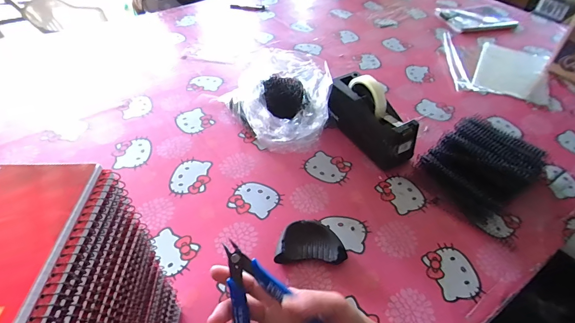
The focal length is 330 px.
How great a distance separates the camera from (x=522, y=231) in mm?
549

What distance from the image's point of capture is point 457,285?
0.491 m

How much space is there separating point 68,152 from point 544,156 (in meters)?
0.904

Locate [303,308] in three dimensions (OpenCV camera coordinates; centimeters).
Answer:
(1.3, 11.7, 26.3)

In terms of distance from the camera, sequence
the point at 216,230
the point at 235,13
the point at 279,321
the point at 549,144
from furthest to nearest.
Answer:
1. the point at 235,13
2. the point at 549,144
3. the point at 216,230
4. the point at 279,321

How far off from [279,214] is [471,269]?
1.013ft

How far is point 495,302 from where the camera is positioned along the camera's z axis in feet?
1.548

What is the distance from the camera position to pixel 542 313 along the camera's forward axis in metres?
1.092

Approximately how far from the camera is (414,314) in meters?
0.460

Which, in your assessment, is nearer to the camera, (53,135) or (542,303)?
(53,135)

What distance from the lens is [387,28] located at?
3.519 ft

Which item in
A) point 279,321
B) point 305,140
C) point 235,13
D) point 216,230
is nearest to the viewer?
point 279,321

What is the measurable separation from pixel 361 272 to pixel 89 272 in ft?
1.225

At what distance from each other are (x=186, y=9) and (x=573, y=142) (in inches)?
45.88

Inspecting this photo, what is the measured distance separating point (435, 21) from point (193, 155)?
89.4 centimetres

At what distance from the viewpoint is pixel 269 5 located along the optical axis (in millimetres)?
1166

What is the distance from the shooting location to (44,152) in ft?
2.132

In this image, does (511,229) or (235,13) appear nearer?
(511,229)

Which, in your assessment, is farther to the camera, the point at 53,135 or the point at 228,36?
the point at 228,36

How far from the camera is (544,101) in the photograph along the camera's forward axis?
821mm

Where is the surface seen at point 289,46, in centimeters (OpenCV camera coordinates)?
(0.5, -33.1, 95.8)

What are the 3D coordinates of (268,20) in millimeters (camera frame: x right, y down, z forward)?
(-60, -460, 1081)

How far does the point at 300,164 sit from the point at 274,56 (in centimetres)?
24.0
